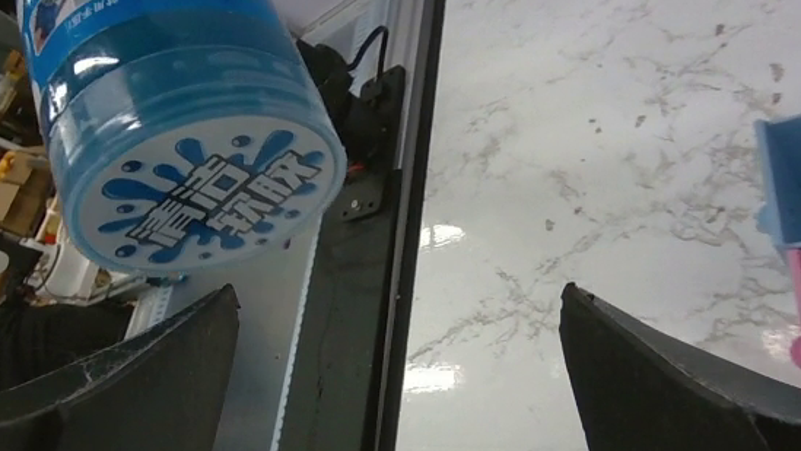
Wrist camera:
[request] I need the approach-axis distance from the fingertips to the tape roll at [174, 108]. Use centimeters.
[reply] 0.5 cm
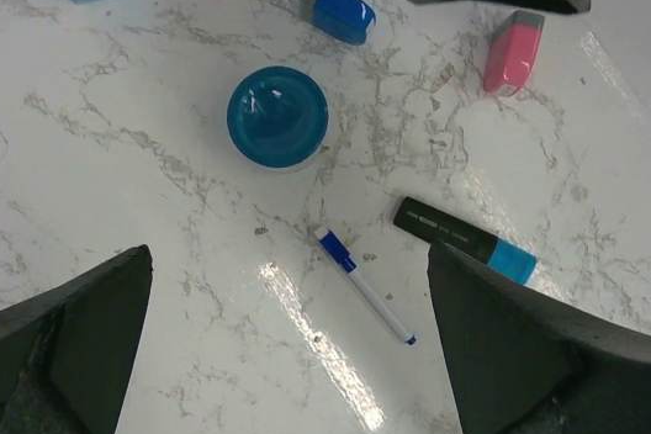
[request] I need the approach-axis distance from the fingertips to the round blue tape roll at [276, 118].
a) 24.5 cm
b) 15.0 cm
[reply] b
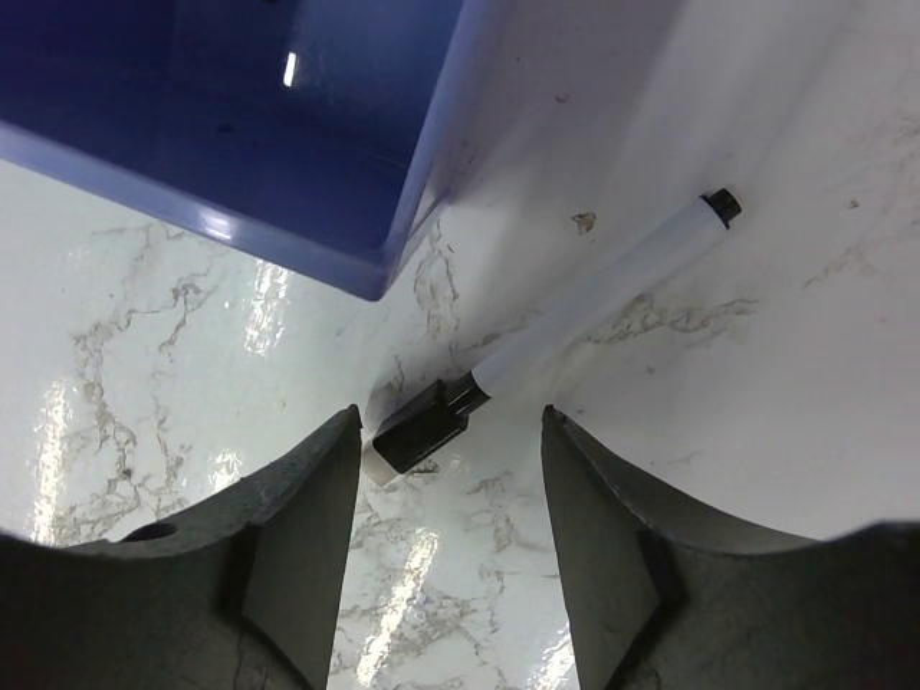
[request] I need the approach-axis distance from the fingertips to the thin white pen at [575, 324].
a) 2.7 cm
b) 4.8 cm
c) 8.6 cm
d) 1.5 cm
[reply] d
